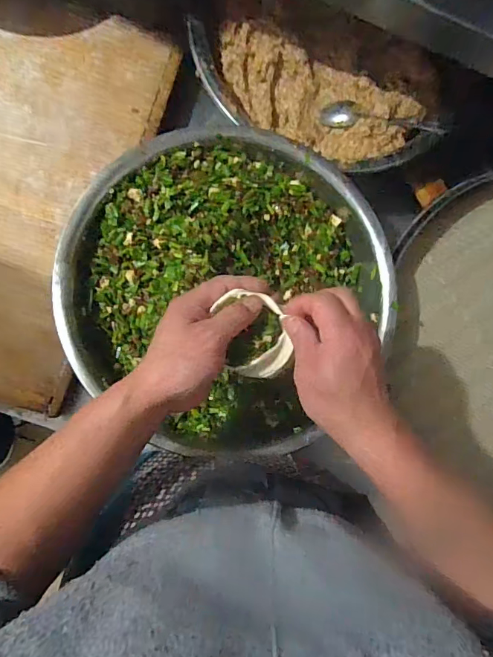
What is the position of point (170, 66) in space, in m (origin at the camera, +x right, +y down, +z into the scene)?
(-0.105, -0.362, 0.671)

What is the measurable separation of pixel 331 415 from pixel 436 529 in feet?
0.394

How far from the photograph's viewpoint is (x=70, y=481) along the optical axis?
1.090 feet

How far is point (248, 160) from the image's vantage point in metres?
0.594

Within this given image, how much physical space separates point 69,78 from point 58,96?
2.9 cm

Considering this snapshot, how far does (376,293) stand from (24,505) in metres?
0.442

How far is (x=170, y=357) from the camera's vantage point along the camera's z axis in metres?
0.362

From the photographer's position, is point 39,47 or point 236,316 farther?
point 39,47

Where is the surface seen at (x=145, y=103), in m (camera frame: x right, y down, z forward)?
(-0.138, -0.305, 0.655)

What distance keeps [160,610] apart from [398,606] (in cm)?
14.8

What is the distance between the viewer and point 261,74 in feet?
2.050

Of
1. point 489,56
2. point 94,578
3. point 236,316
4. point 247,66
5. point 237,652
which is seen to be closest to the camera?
point 237,652

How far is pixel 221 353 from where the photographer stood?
370 millimetres

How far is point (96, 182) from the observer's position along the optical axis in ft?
1.798

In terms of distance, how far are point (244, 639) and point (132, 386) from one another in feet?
0.646

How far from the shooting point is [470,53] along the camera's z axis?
0.520 metres

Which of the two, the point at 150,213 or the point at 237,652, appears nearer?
the point at 237,652

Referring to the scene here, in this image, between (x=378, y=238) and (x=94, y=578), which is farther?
(x=378, y=238)

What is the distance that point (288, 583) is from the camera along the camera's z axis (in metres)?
0.270

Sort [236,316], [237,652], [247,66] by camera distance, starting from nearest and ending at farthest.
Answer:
[237,652]
[236,316]
[247,66]

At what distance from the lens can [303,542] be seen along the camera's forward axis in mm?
300

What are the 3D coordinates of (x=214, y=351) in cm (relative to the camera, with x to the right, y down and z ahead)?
(-2.6, 2.0, 36.4)

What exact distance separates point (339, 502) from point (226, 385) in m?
0.198
